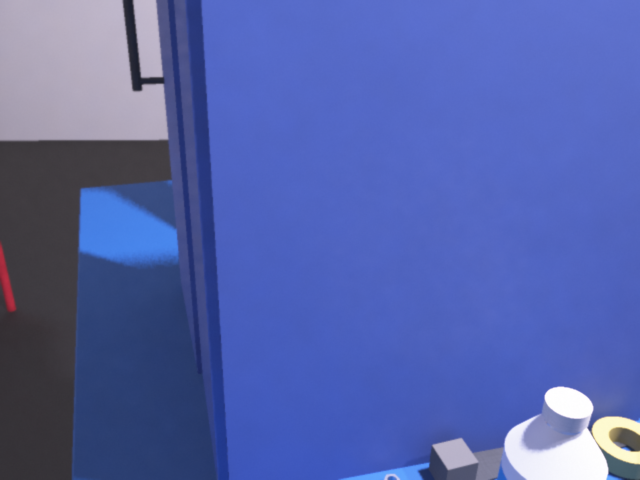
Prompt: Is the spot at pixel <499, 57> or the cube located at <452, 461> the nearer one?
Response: That would be the spot at pixel <499, 57>.

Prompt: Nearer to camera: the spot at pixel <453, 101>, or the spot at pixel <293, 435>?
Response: The spot at pixel <453, 101>, it seems.

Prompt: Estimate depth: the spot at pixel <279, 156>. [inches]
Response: Estimated at 16.1 inches.

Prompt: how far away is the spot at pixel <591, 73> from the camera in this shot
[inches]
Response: 17.3 inches from the camera.

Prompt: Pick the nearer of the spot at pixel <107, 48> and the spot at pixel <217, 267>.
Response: The spot at pixel <217, 267>.

